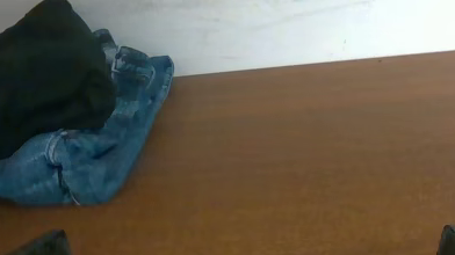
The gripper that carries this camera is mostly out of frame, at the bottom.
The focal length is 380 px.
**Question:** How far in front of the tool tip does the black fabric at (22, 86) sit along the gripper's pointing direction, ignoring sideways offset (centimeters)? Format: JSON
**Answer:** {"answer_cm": 26.2}

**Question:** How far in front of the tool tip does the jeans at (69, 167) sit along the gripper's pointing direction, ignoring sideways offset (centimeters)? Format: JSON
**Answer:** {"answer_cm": 21.2}

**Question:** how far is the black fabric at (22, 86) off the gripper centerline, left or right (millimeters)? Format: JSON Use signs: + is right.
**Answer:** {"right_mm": -225}

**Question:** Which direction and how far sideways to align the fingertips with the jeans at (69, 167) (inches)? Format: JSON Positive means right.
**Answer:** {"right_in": -6.7}

